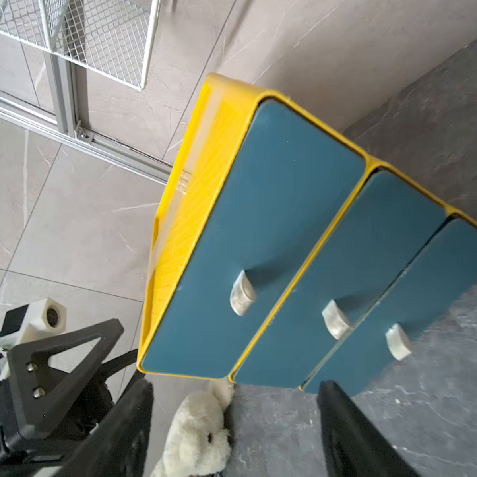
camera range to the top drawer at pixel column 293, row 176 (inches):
5.2
